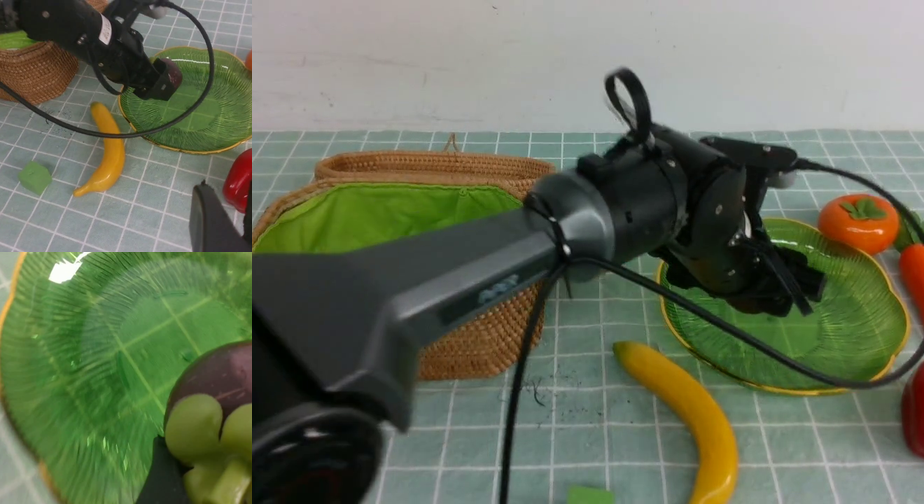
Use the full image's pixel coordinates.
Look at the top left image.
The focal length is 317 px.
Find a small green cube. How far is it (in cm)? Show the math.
Pixel: (35, 176)
Endpoints: (23, 168), (47, 186)
Size in pixels = √((47 - 23)² + (186 - 168)²) = 30 px
Real size ≈ 4.7 cm
Distance from the camera = focal length · real size / size in pixels = 317 · 4.7 / 30 = 49.7 cm
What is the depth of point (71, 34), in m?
0.34
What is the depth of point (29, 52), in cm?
53.3
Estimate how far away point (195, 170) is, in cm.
50.5
